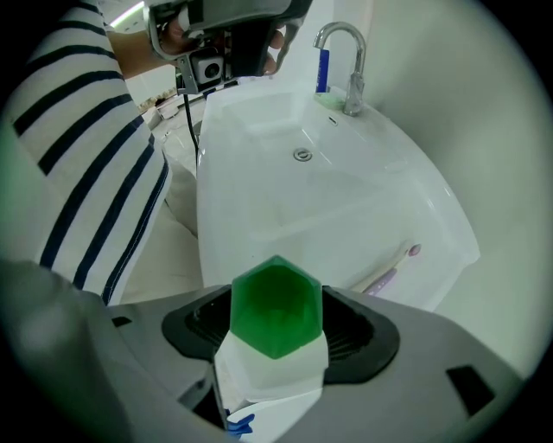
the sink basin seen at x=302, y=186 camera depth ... 15.1 inches
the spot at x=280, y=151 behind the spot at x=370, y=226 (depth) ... 9.5 inches
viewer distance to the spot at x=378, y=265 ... 6.7 inches
